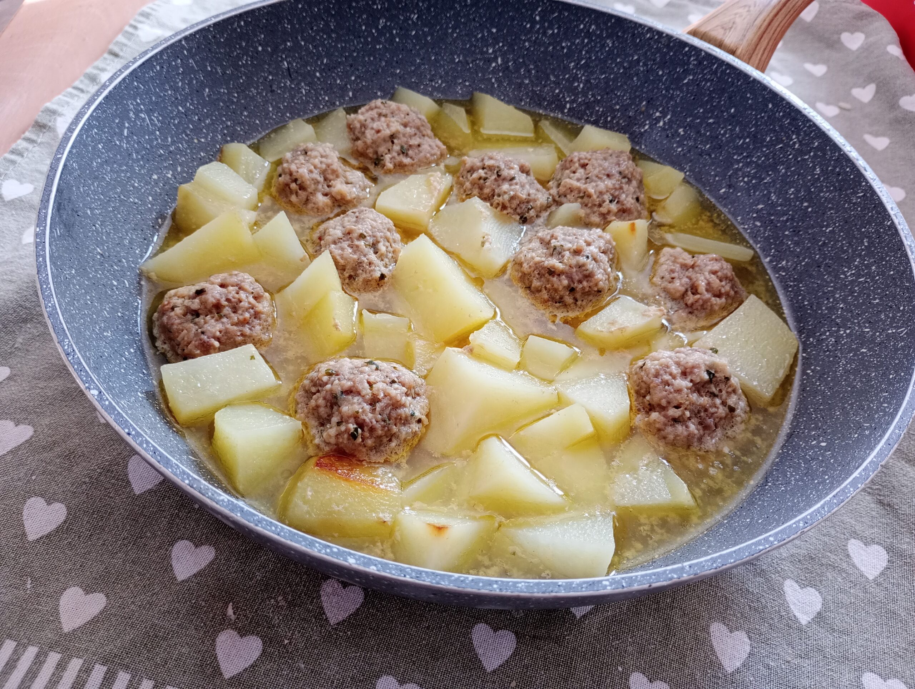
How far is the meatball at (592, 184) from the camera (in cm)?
33.9
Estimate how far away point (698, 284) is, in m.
0.29
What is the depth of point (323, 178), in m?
0.30
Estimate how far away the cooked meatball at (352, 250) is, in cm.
29.7
